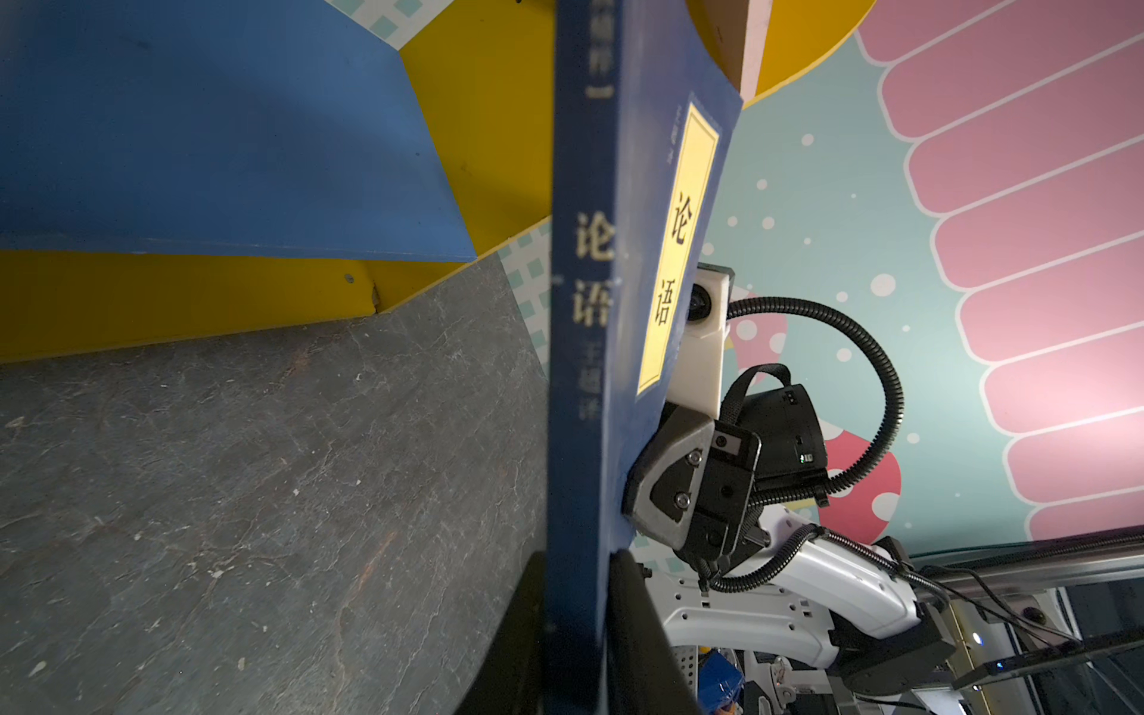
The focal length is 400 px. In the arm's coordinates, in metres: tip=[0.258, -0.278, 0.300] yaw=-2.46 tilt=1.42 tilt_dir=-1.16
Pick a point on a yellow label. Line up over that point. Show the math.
Yellow label: pixel (700, 137)
Spot straight below the gripper: (60, 693)
Error right in the image: about -0.029 m, after correcting for the viewing angle (in raw pixels, the point is right of the landing spot)
Error up in the image: about 0.101 m
Image right, in the arm's axes = (cos(yaw), sin(yaw)) = (cos(-2.46), sin(-2.46)) = (-0.777, -0.630)
Image up, in the arm's axes = (-sin(yaw), cos(yaw)) = (0.630, -0.777)
Move = error right * image right + error up * image up = -0.029 * (-0.777, -0.630) + 0.101 * (0.630, -0.777) = (0.086, -0.060) m
Goal = tip + move = (0.258, -0.278) + (0.086, -0.060) = (0.344, -0.338) m
Length of the move = sqrt(0.086^2 + (-0.060)^2) = 0.105 m
Already lined up (within 0.02 m)? 0.105 >= 0.02, so no
